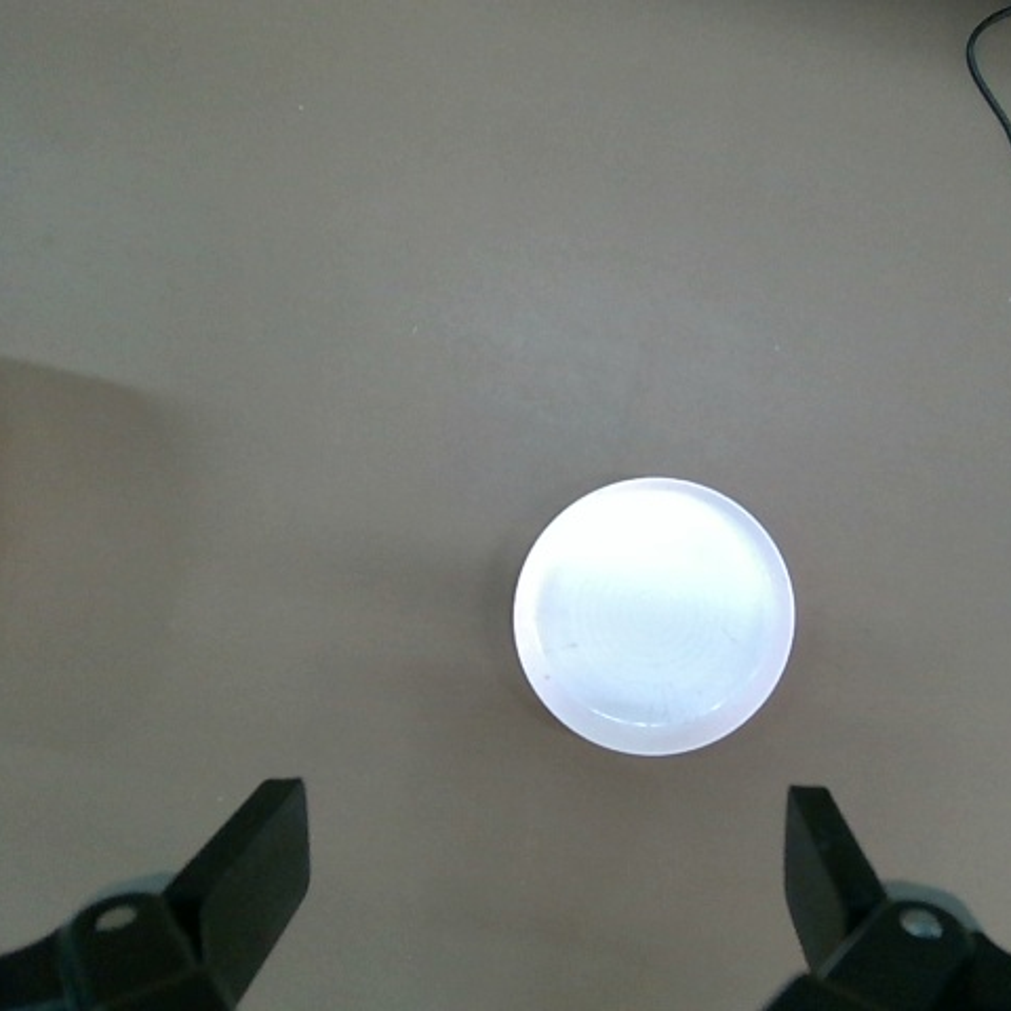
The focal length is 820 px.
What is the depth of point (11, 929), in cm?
56.6
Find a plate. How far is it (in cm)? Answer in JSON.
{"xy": [656, 595], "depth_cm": 54.4}
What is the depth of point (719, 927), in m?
0.568
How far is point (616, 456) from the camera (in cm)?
54.4
